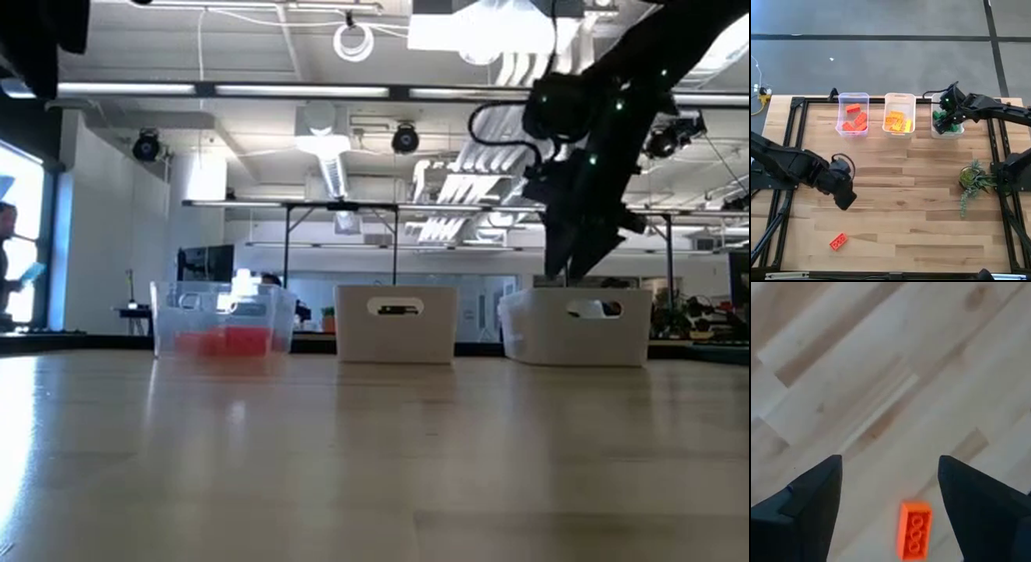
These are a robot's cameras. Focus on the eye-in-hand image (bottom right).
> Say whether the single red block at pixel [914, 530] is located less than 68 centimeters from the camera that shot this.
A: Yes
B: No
A
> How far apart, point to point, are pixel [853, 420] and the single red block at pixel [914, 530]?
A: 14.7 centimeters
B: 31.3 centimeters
A
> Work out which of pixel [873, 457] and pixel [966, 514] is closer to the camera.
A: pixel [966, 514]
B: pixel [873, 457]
A
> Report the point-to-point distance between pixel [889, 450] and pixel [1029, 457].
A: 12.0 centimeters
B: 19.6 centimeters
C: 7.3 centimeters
B
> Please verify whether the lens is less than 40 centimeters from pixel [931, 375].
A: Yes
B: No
A
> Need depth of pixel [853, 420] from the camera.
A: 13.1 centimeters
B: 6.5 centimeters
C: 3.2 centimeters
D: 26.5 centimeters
D
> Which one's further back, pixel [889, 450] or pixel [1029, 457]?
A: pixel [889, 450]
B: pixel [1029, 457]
B
